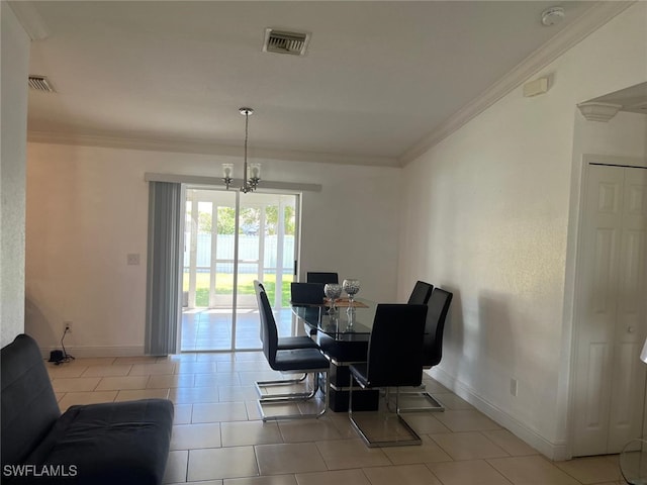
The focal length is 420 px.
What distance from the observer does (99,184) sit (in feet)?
15.2

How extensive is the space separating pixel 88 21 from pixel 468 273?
3.36 meters

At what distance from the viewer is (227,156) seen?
497cm

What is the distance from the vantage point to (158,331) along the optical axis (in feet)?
15.7

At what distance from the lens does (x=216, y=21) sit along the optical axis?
2.45 metres

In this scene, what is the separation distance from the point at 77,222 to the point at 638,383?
5213 mm

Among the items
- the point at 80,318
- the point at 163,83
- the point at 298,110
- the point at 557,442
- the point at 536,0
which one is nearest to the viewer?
the point at 536,0

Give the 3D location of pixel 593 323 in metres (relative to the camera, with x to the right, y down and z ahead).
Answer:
(1.74, 0.52, 2.73)

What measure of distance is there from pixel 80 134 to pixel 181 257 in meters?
1.67

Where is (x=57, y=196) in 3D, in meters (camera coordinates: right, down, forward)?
(-2.85, -0.49, 4.55)

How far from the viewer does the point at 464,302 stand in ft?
12.6

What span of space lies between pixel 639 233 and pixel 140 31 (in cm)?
341

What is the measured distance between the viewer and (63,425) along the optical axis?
2209 millimetres

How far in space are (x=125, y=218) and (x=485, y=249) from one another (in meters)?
3.74

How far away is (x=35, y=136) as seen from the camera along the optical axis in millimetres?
4453

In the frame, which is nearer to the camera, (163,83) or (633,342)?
(633,342)

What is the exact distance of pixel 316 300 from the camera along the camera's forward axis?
13.9ft

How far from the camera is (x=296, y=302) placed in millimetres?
4258

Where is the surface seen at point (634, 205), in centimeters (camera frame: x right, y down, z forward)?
(203, -24, 277)

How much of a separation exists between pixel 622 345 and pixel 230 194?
404 cm

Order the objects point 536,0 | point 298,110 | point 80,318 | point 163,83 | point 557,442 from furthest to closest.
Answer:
point 80,318, point 298,110, point 163,83, point 557,442, point 536,0

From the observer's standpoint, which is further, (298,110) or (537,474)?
(298,110)

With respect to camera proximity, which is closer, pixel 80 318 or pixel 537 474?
pixel 537 474
